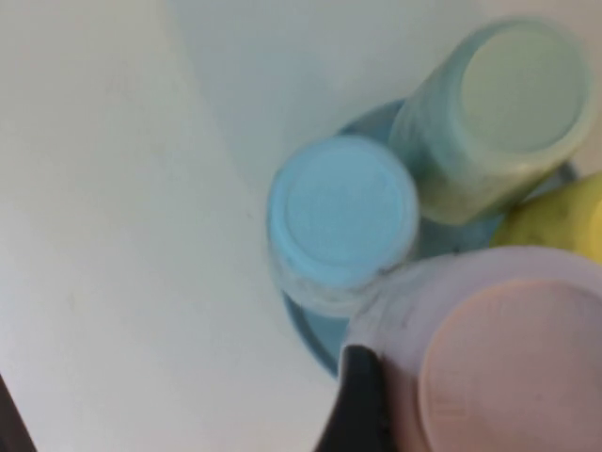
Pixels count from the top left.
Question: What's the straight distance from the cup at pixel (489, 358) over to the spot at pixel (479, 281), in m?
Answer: ~0.014 m

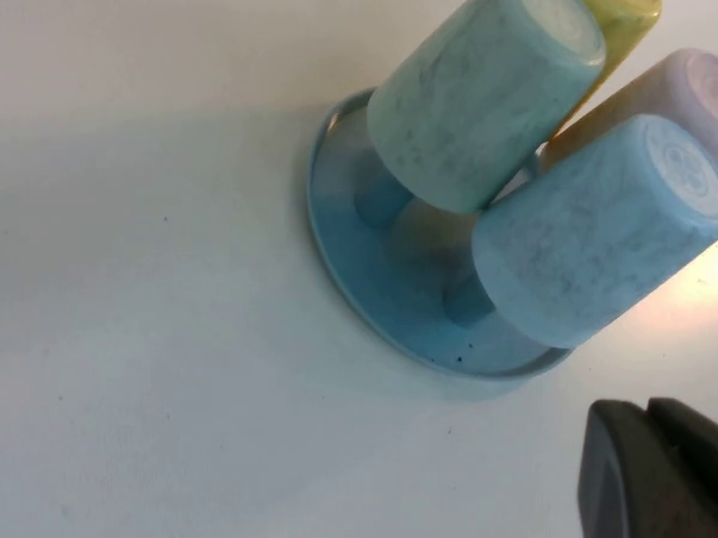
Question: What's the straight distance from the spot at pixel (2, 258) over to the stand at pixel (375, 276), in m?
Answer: ~0.177 m

